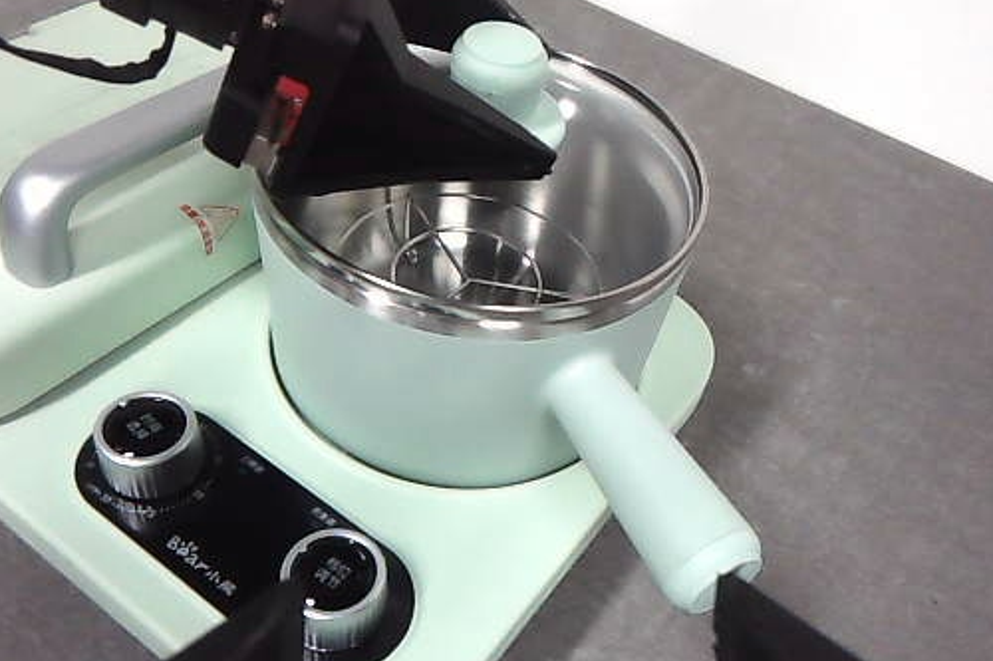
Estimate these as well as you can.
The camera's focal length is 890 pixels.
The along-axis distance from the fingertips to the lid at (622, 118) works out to 24.7 centimetres.
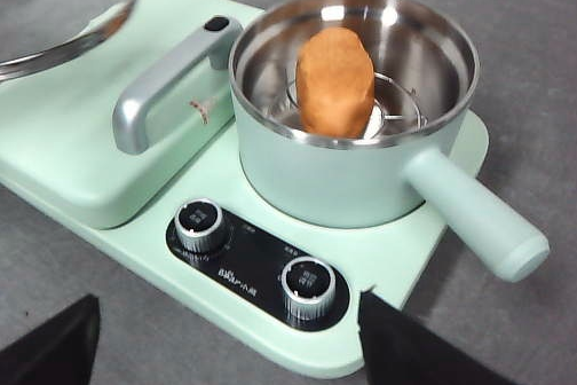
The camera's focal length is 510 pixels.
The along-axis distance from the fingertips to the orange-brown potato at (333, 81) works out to 23.1 centimetres.
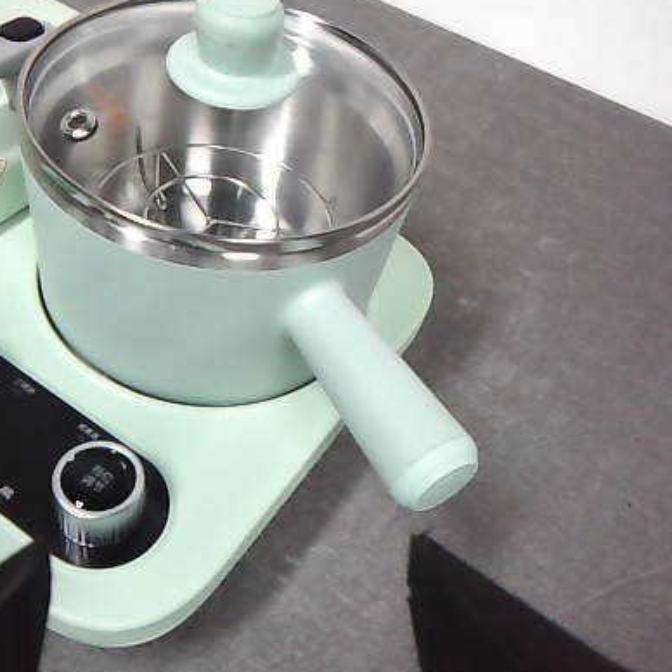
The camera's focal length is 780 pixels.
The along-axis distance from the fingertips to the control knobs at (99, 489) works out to 14.0 centimetres.
